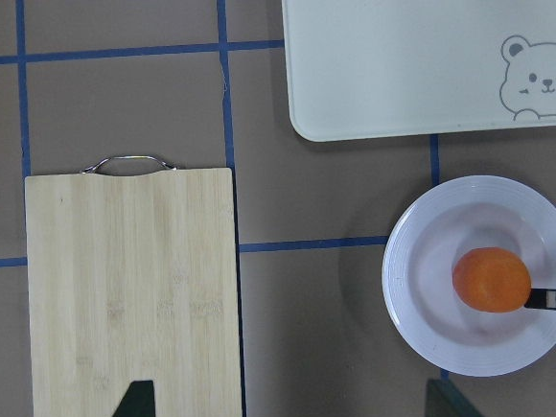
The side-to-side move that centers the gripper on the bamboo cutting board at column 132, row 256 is 15.4 cm left.
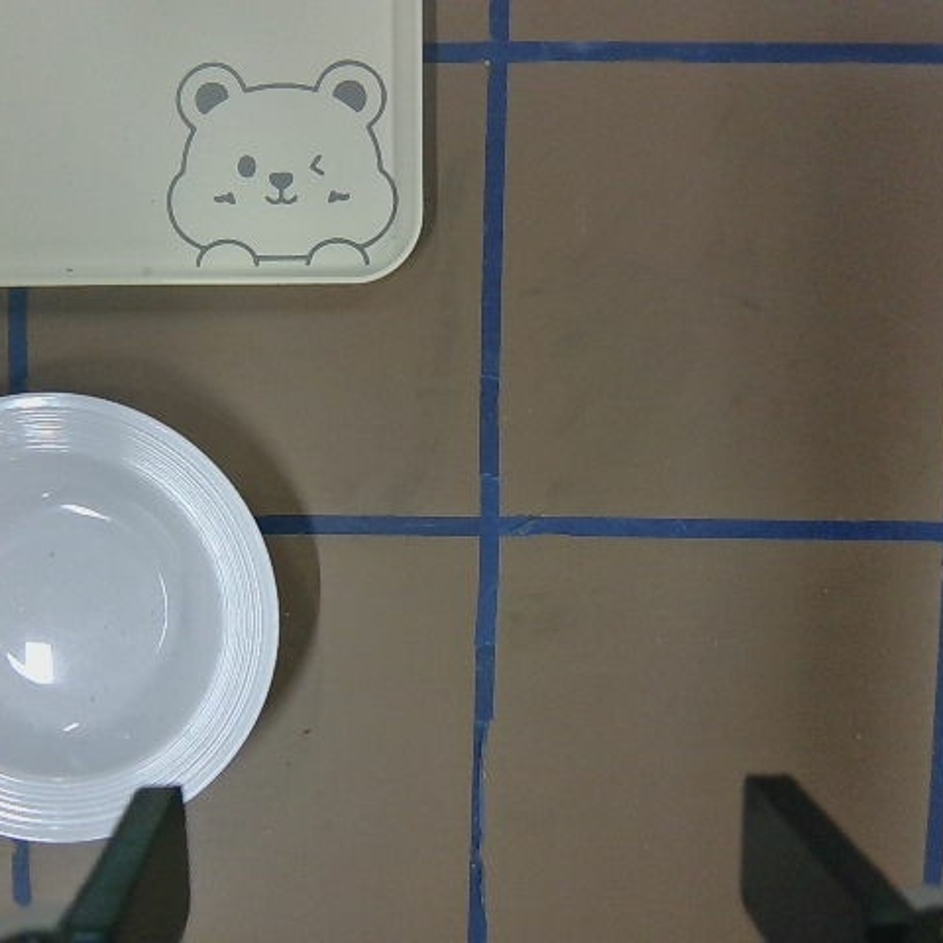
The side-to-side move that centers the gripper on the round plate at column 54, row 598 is 18.7 cm left.
